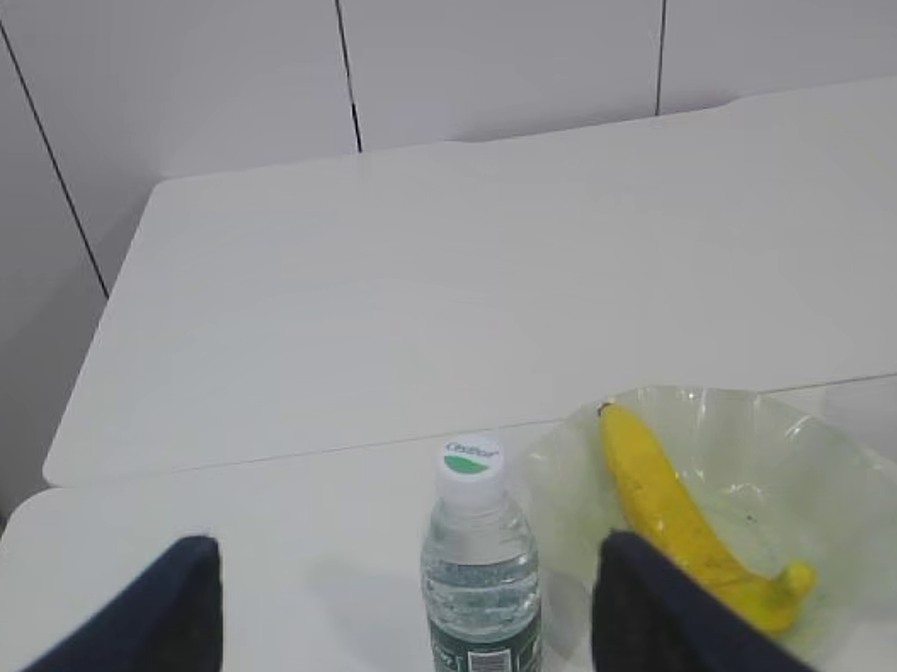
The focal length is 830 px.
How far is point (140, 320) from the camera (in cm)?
82.3
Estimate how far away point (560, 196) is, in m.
0.912
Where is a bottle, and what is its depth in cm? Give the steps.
Position in the image: (479, 563)
Opposite edges: (422, 585), (538, 577)
Size in pixels = √((538 - 422)² + (585 - 577)²) = 116 px
Actual size ≈ 5.5 cm
Depth = focal length · actual size / size in pixels = 830 · 5.5 / 116 = 39.4 cm
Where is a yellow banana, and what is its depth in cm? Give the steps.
Position in the image: (659, 507)
Opposite edges: (603, 445), (798, 614)
Size in pixels = √((798 - 603)² + (614 - 445)²) = 258 px
Actual size ≈ 15.8 cm
Depth = focal length · actual size / size in pixels = 830 · 15.8 / 258 = 50.8 cm
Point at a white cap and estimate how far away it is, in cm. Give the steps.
Position in the image: (470, 473)
Opposite edges: (471, 436), (471, 506)
Size in pixels = 506 - 436 = 70 px
Actual size ≈ 3.0 cm
Depth = focal length · actual size / size in pixels = 830 · 3.0 / 70 = 35.6 cm
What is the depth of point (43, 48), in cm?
100.2
